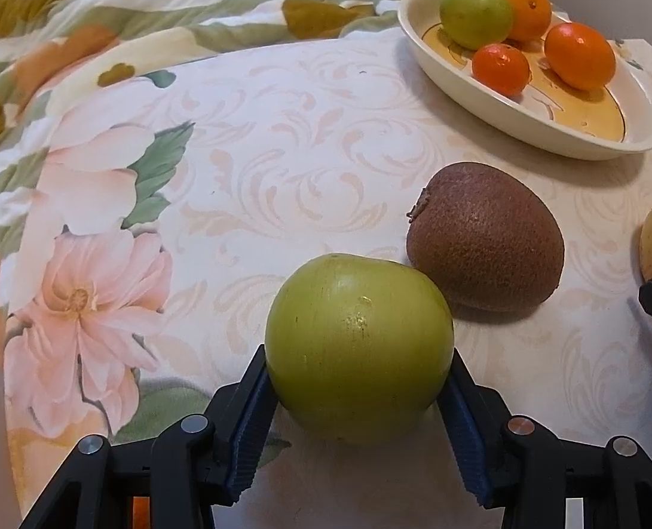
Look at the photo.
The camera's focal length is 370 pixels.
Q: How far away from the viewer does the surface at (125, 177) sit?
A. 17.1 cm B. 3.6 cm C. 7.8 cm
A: A
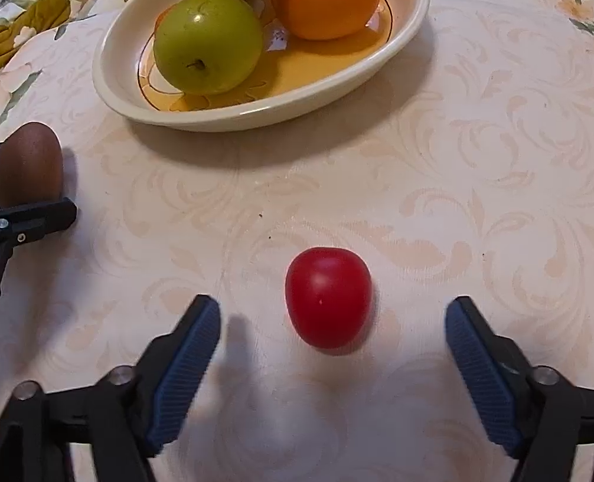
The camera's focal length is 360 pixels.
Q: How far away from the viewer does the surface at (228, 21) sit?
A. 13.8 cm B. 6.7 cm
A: A
